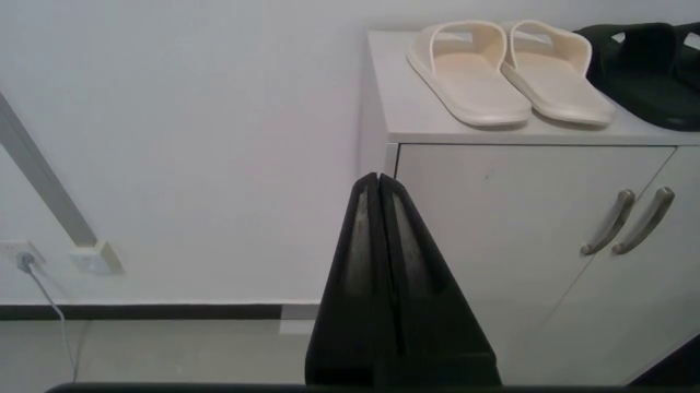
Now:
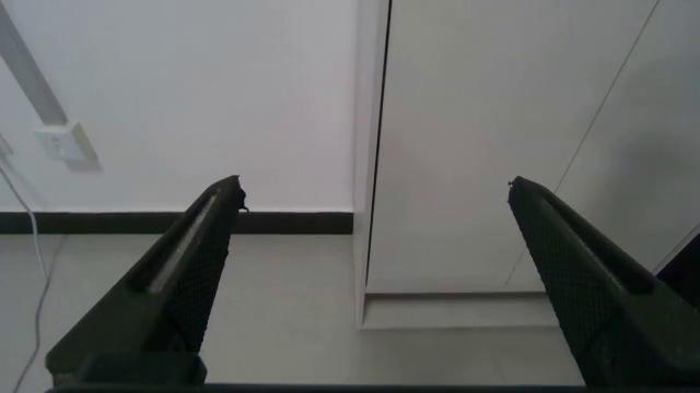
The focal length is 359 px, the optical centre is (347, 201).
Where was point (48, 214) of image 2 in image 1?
[71, 306]
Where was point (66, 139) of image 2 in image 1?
[95, 258]
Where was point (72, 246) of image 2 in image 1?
[96, 332]
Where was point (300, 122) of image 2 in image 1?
[305, 244]
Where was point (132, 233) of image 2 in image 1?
[150, 319]
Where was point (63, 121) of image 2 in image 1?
[94, 242]
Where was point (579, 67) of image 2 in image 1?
[535, 296]
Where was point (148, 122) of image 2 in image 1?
[169, 243]
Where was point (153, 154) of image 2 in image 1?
[172, 264]
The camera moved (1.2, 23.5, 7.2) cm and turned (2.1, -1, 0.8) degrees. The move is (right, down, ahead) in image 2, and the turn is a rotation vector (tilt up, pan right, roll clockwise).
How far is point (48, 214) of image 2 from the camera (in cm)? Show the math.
Match in image 1: (71, 306)
Lens distortion: small
Corrected for the turn = (71, 306) rotated by (-2.1, 1, -0.8) degrees = (79, 323)
Parallax in y = 323 − 214 = 109 px
Pixels from centre = 323 − 201 = 122 px
Depth = (focal length × move down − pixels from centre × move ahead) ÷ parallax = (359 × 23.5 − 122 × 7.2) ÷ 109 = (8436.5 − 878.4) ÷ 109 = 7558.1 ÷ 109 = 69.3 cm
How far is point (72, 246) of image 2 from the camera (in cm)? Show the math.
Match in image 1: (96, 332)
Lens distortion: small
Corrected for the turn = (96, 332) rotated by (-2.1, 1, -0.8) degrees = (104, 349)
Parallax in y = 349 − 246 = 103 px
Pixels from centre = 349 − 201 = 148 px
Depth = (focal length × move down − pixels from centre × move ahead) ÷ parallax = (359 × 23.5 − 148 × 7.2) ÷ 103 = (8436.5 − 1065.6) ÷ 103 = 7370.9 ÷ 103 = 71.6 cm
